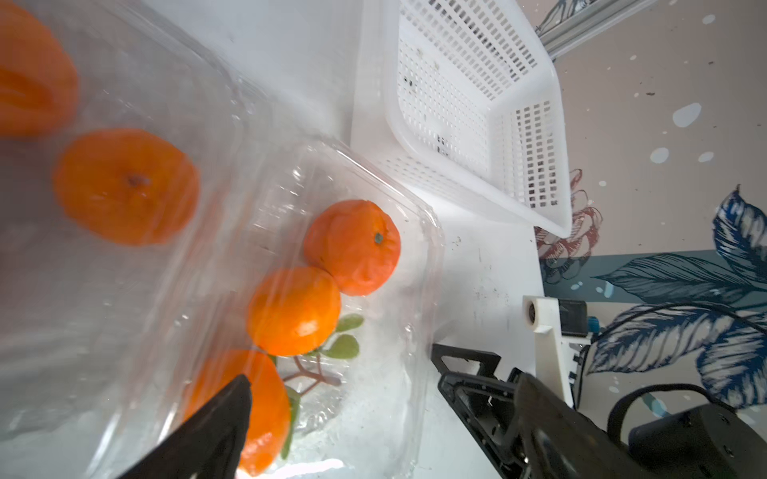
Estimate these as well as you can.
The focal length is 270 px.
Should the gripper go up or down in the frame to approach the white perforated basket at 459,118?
up
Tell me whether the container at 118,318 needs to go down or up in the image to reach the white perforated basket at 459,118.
up
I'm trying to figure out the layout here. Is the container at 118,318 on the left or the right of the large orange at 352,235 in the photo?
left
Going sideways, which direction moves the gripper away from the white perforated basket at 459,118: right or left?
left
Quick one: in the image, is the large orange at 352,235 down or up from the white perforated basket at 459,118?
down
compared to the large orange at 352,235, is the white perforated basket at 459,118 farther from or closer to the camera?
farther
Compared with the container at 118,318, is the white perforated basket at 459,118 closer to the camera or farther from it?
farther
